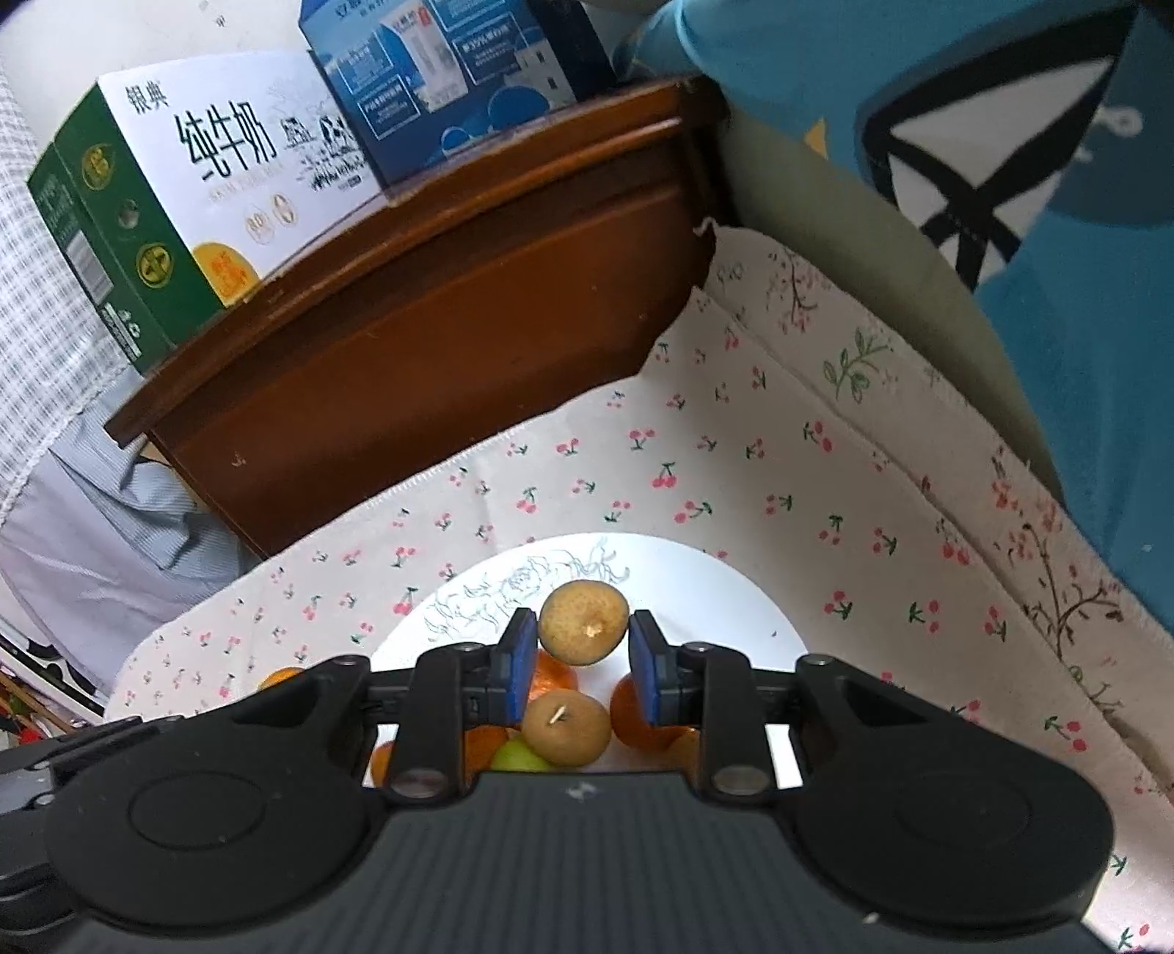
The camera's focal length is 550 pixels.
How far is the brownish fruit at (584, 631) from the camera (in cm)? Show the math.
Real size: about 2.4 cm
Opposite edges: (584, 579), (584, 666)
Apparent size = 666 - 579 = 87 px
Distance = focal length * real size / apparent size = 550 * 2.4 / 87 = 15.2 cm
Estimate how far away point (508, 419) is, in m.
0.374
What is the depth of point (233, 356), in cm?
29.8
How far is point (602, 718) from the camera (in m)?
0.166
